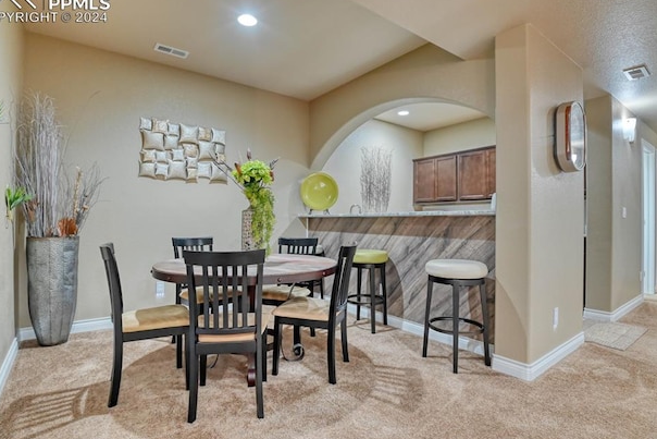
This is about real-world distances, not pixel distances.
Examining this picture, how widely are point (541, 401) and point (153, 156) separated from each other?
12.5ft

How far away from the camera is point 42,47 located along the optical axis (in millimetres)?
3041

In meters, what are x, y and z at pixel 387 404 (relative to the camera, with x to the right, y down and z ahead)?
(0.33, 1.03, 1.93)

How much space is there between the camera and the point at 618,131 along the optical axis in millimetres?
3808

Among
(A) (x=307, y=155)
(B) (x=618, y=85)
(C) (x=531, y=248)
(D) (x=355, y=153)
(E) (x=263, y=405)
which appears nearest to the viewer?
(E) (x=263, y=405)

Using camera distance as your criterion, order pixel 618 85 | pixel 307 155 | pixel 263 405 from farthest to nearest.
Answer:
1. pixel 307 155
2. pixel 618 85
3. pixel 263 405

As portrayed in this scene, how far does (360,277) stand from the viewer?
349 cm

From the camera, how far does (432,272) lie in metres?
2.53

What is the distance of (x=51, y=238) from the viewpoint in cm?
274

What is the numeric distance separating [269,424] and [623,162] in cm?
449

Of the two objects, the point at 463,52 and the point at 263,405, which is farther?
the point at 463,52

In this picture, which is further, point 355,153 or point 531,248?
point 355,153

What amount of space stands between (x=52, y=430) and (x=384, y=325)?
2.55 m

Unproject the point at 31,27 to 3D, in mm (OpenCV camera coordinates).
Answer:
(-2553, -1642, 2907)

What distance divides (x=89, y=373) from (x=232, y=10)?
9.28 feet

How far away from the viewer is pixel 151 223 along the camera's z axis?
357 centimetres

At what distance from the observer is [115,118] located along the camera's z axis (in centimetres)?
337

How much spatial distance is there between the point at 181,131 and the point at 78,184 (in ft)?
3.74

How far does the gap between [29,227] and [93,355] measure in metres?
1.16

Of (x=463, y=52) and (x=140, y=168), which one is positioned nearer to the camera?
(x=463, y=52)

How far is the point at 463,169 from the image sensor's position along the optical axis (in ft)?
18.3

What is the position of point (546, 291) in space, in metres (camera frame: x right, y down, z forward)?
(1.55, 0.51, 2.50)

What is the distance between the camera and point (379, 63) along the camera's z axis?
3.62m
